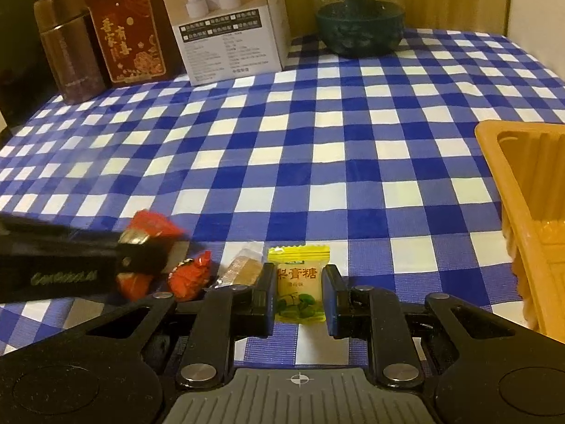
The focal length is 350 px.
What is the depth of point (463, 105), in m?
0.32
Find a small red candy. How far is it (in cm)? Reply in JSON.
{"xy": [192, 277], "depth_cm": 19.0}
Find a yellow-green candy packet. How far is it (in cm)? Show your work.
Position in the image: (300, 263)
Edge pixels: (298, 245), (298, 324)
Apparent size = 324 - 245 = 79 px
True size ~ 3.4 cm
Distance = focal length * true size / apparent size = 350 * 3.4 / 79 = 15.1 cm
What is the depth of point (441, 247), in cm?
20.2
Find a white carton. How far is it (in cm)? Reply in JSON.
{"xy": [225, 18], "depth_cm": 38.5}
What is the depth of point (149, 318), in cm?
7.5
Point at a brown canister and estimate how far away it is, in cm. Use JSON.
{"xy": [69, 41], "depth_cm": 41.8}
